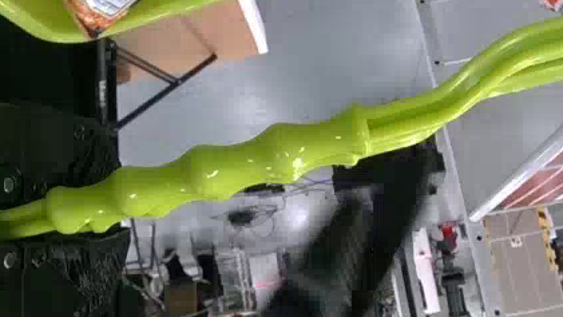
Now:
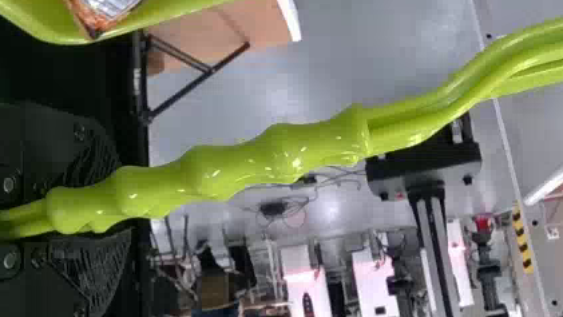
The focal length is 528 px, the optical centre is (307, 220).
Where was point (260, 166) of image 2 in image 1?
moved
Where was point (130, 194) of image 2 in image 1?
moved
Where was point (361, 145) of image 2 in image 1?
moved
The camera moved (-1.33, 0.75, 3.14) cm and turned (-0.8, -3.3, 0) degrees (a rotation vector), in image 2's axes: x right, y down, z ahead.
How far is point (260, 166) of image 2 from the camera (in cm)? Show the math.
Same point in image 1: it moved, so can't triangulate
Depth by eye ≈ 15.4 cm
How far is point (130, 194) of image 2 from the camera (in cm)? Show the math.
Same point in image 1: it moved, so can't triangulate
Depth by eye ≈ 15.6 cm
